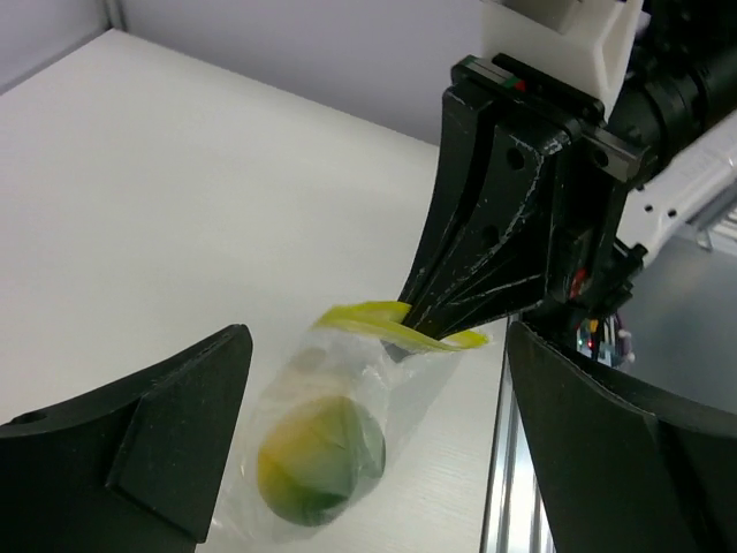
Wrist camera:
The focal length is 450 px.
**Question:** In which direction and by how much should the end effector translate sideways to align with the yellow-green fake food? No need to be exact.
**Answer:** 2 cm left

